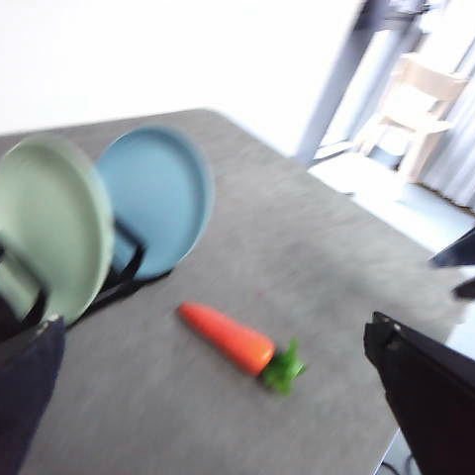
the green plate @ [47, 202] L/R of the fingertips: left
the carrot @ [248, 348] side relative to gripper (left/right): right
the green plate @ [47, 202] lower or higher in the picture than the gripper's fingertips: higher
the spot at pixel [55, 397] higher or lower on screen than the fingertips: lower
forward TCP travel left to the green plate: 37.8 cm
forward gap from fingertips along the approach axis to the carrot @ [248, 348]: 34.1 cm
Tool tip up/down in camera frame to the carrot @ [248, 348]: down
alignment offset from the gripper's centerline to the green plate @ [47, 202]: 19.4 cm left, 6.9 cm down
